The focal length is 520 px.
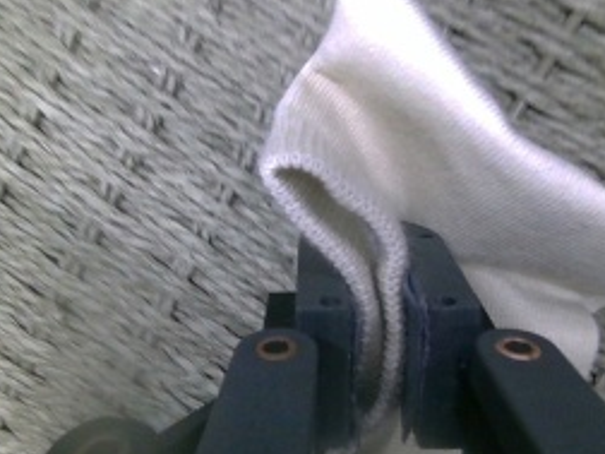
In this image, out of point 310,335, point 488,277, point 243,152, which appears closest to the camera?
point 310,335

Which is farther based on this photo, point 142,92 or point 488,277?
point 142,92

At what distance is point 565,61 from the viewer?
113 millimetres

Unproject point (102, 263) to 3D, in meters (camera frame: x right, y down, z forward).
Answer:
(-0.050, 0.009, 0.132)

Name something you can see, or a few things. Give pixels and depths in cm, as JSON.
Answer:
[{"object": "pale sock", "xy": [459, 186], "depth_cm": 9.5}]

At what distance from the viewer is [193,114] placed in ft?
0.414

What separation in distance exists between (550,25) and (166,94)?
0.089m

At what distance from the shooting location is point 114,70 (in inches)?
5.06

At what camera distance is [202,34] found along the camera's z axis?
0.409ft

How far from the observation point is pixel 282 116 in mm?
97

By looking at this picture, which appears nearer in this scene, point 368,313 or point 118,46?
point 368,313

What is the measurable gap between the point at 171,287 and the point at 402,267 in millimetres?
65

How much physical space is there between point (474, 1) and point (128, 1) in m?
0.081

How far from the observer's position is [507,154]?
0.091 metres

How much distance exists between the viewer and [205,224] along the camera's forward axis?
127mm

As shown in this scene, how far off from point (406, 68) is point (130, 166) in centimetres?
7.3

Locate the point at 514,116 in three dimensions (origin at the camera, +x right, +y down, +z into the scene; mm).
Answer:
(44, -23, 107)

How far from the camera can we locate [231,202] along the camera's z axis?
0.126 metres
